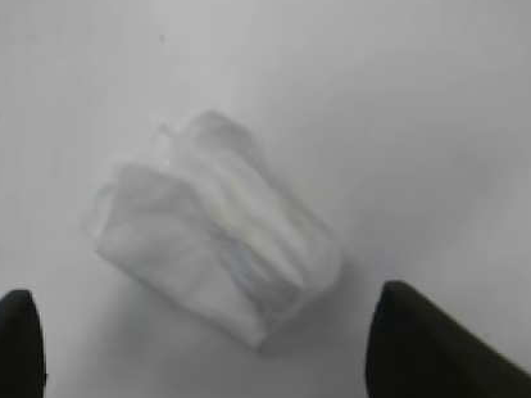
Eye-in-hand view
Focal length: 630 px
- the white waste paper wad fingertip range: 5.8 cm.
